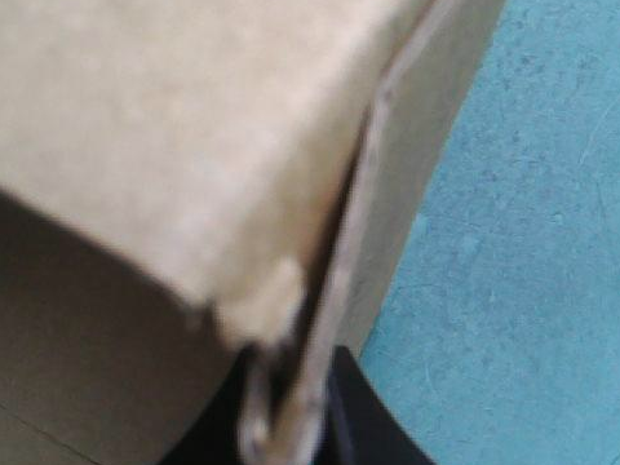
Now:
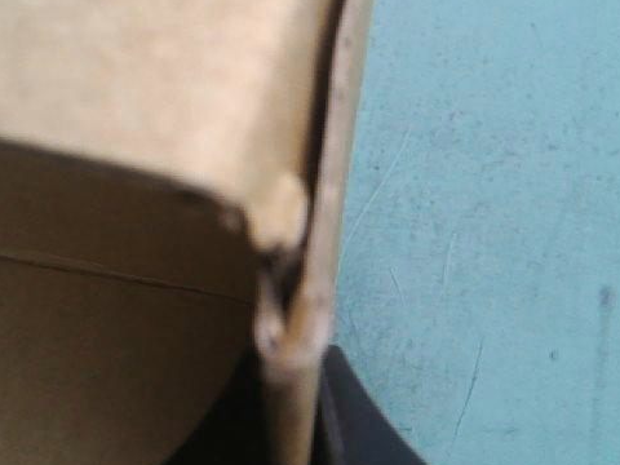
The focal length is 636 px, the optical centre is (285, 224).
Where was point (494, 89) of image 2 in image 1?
out of view
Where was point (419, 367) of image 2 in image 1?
out of view
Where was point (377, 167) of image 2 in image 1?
out of view
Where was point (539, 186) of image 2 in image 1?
out of view
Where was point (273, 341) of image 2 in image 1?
moved
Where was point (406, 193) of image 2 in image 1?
out of view
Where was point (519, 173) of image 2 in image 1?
out of view
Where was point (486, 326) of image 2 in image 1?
out of view
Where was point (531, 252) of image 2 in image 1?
out of view
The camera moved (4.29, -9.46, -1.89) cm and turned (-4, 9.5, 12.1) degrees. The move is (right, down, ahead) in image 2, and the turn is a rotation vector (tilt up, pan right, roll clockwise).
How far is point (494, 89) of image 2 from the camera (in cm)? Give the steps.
Same point in image 1: out of view, so can't triangulate
Estimated depth ≈ 32.5 cm
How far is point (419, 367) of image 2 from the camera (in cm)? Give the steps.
Same point in image 1: out of view, so can't triangulate
Estimated depth ≈ 28.1 cm
